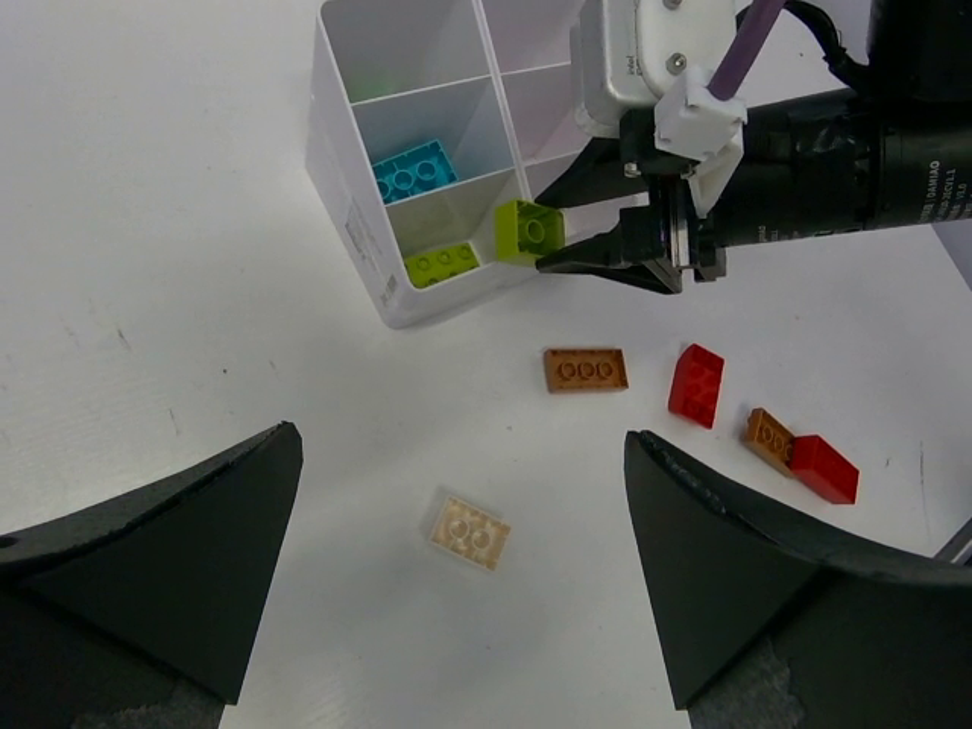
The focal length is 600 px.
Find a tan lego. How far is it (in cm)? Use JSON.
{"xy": [470, 532], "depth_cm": 37.0}
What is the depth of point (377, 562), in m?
0.36
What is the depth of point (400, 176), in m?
0.38
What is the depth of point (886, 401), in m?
0.57
